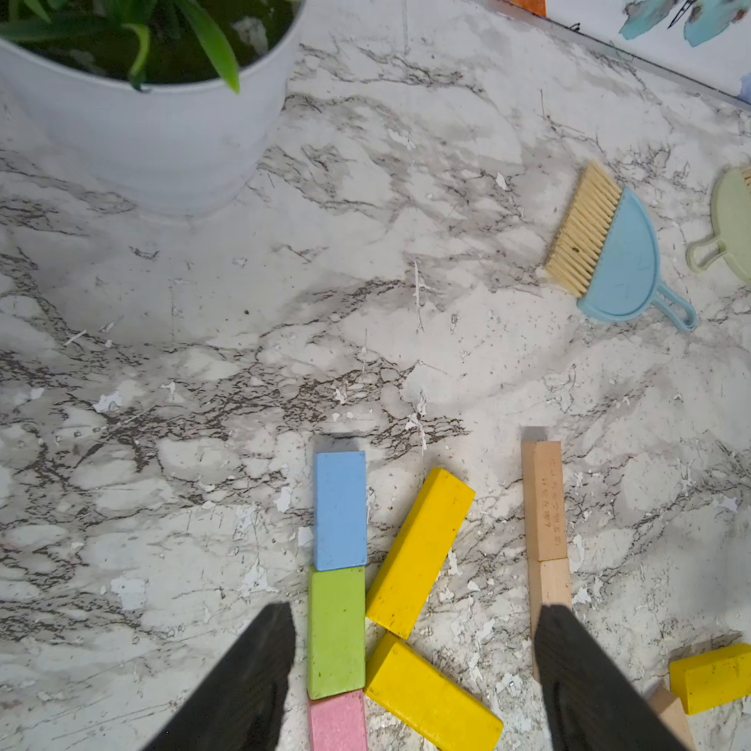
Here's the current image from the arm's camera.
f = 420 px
To pick up the yellow block at 412,567, how wide is it across?
(A) 16 mm
(B) 33 mm
(C) 4 mm
(D) 7 mm
(B) 33 mm

For a two-finger grasp, how wide is the blue block at 340,470?
(A) 3 mm
(B) 28 mm
(C) 6 mm
(D) 13 mm
(B) 28 mm

Let me know the depth of the plain tan block at 541,455.
(A) 292 mm
(B) 525 mm
(C) 162 mm
(D) 90 mm
(A) 292 mm

Tell me the distance from the viewpoint to the yellow bar at 720,676.
(A) 483 mm
(B) 327 mm
(C) 1053 mm
(D) 713 mm
(B) 327 mm

